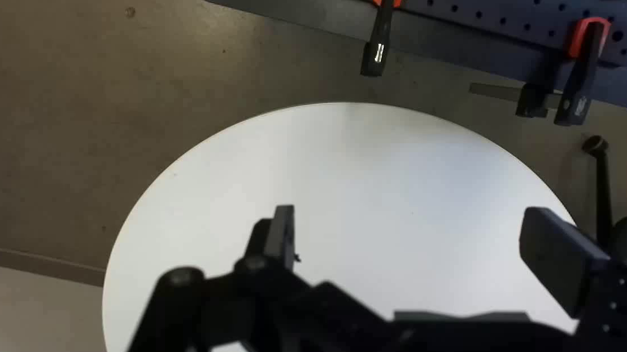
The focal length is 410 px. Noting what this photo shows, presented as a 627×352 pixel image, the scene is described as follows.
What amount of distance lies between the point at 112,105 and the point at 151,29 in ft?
0.901

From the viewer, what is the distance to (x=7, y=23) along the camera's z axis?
1.289 m

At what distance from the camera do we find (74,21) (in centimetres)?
126.7

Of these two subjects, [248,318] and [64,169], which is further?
[64,169]

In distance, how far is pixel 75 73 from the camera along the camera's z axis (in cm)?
131.5

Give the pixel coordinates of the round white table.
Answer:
[361,158]

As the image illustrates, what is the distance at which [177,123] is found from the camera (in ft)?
4.400

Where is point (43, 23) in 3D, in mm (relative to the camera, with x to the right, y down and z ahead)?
(-809, -459, 1278)

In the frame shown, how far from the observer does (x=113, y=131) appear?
1.364 m

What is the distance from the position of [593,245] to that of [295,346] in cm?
9.7

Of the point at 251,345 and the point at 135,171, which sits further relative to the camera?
the point at 135,171

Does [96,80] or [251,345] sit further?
[96,80]

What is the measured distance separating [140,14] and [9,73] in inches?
18.60

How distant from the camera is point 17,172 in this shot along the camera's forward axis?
143.8 centimetres

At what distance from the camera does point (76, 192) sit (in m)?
1.443

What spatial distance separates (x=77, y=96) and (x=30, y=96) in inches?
5.95

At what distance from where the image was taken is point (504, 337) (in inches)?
3.58

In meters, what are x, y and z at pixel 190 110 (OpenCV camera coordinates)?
(-0.386, -0.208, 1.323)
